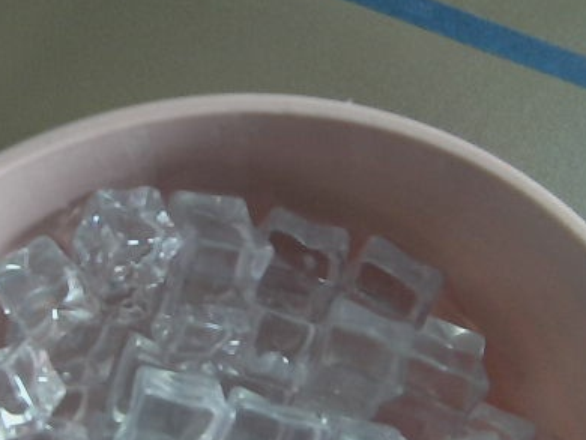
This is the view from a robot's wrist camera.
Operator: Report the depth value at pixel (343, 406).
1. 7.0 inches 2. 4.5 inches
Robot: 1
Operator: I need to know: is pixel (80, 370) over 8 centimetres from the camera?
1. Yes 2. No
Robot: 1
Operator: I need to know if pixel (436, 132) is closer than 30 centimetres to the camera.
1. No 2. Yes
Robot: 2
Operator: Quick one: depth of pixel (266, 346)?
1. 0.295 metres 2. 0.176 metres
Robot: 2
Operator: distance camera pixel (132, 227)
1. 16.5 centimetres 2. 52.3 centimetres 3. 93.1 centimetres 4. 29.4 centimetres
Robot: 1
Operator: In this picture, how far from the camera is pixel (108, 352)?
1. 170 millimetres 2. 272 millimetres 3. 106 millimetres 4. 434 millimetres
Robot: 1
